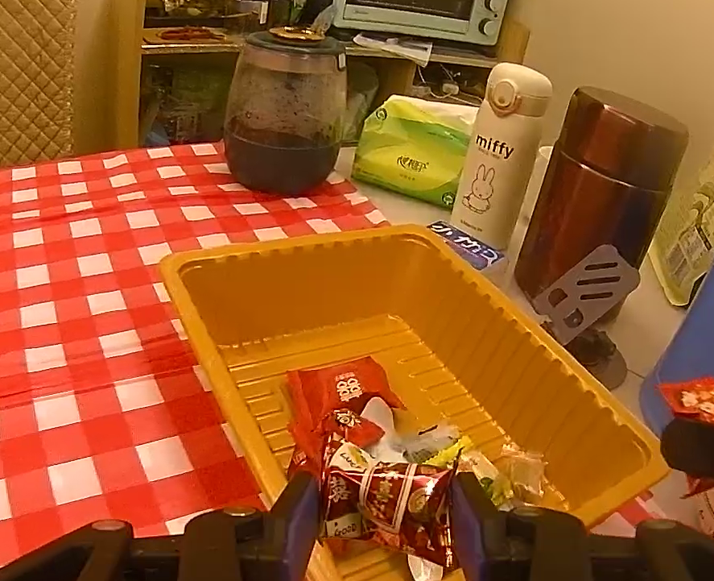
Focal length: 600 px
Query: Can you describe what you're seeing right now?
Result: My gripper is holding a wrapped snack over a plastic tray of small packets, on a table with a checkered cloth and several containers behind it.
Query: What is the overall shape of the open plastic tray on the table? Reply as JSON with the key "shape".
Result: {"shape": "rectangular with rounded corners"}
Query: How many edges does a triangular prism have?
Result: Nine edges
Query: So how far away from us is the dark red wrapped candy at (403, 503) in this picture?
Result: 14.4 cm.
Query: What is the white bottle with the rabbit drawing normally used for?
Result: It is normally used for carrying and drinking beverages.
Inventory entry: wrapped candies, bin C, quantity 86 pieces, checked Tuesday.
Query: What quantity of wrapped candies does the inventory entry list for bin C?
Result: The entry lists 86 pieces.
Query: Looking at this photo, what's the depth of the white Miffy bottle at (496, 152)?
Result: 54.7 cm.
Query: What is the distance between the camera and the dark jar at (282, 112)?
Result: 57.1 cm.
